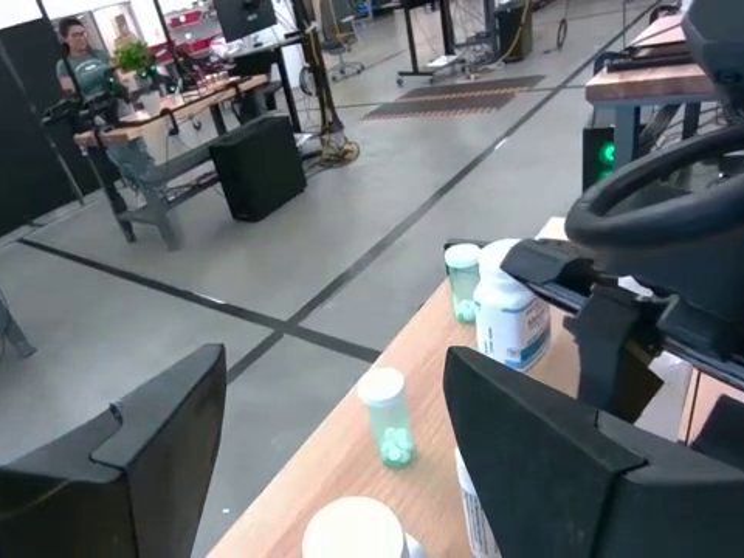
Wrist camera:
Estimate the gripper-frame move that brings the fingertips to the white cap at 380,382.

1.5 inches to the right; 3.9 inches down; 6.3 inches forward

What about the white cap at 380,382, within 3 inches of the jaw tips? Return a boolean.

False

